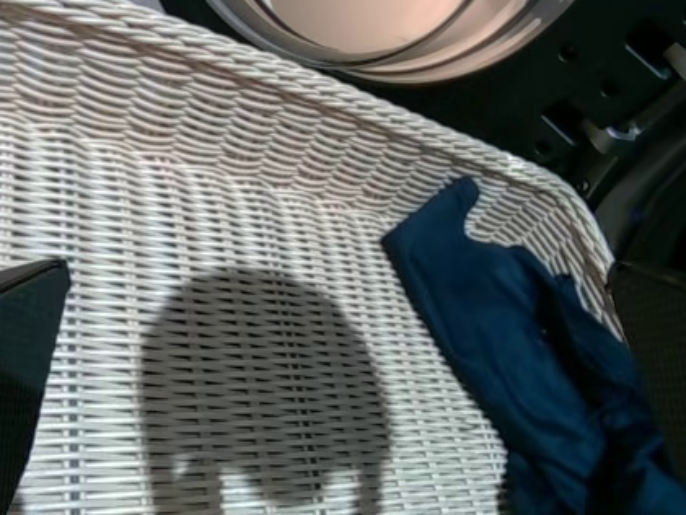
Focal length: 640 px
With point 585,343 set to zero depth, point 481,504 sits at -0.062 m.
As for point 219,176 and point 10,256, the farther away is point 219,176.
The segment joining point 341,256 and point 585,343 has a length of 0.156 m.
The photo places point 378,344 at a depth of 0.341 m.
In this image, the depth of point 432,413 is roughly 0.342 m.
